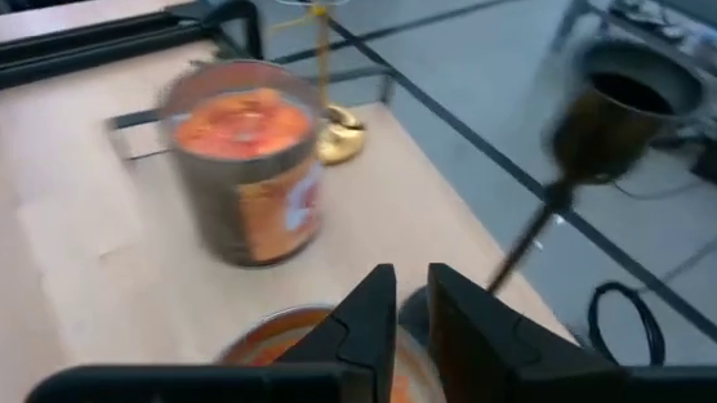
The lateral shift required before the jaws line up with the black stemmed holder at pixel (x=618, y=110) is 0.045 meters right.
